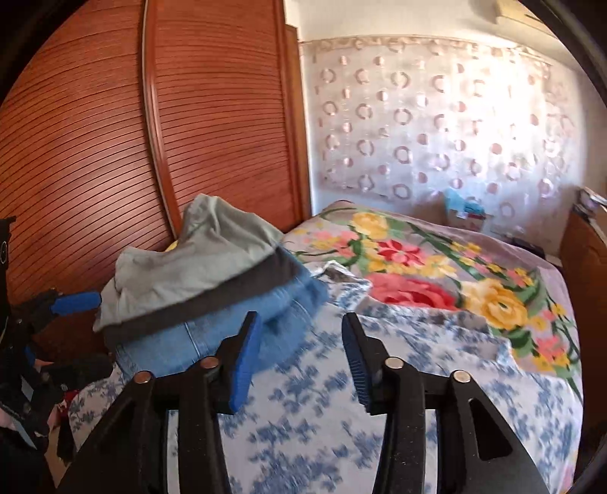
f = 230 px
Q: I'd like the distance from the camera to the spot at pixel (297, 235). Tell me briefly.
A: Roughly 3.5 ft from the viewpoint.
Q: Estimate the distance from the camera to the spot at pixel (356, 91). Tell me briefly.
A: Roughly 5.1 ft from the viewpoint.
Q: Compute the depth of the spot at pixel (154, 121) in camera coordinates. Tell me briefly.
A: 1.8 ft from the camera.
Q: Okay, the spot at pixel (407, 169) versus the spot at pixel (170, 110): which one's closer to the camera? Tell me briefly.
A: Looks like the spot at pixel (170, 110).
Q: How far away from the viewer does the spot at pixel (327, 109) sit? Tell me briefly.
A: Approximately 5.8 ft.
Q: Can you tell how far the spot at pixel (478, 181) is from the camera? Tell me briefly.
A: Looks like 4.4 ft.
